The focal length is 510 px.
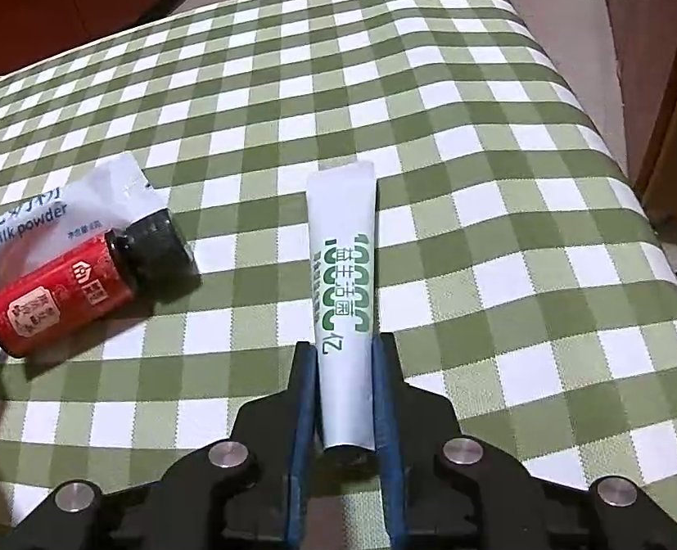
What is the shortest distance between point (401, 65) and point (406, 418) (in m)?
0.158

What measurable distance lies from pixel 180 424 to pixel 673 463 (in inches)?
5.03

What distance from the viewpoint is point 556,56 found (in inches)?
42.29

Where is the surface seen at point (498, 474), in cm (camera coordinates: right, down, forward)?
(2.5, 3.2, 7.3)

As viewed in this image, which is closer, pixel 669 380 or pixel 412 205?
pixel 669 380

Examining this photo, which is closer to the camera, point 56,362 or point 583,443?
point 583,443

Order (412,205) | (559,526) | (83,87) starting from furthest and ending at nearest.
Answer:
(83,87) > (412,205) > (559,526)

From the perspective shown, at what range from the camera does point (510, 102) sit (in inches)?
6.93

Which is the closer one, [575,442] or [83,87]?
[575,442]

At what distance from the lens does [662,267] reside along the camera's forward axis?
133 millimetres

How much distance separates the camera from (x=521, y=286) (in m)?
0.130

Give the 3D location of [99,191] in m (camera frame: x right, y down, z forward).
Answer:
(-0.082, -0.027, 0.156)

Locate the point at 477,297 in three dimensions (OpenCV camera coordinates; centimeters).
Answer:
(3.8, 0.6, 13.4)

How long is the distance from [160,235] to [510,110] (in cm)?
13.1

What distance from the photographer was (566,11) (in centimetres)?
118.5

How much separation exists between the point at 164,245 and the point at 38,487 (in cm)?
8.5

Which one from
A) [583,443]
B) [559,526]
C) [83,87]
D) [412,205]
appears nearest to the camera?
[559,526]

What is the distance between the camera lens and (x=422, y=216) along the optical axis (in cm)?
15.4

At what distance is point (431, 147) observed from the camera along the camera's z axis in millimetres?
168

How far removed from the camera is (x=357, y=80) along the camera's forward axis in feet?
0.657

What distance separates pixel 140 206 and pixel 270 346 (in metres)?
0.065

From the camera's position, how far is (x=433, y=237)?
0.148 metres

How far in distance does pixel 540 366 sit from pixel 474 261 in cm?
3.7
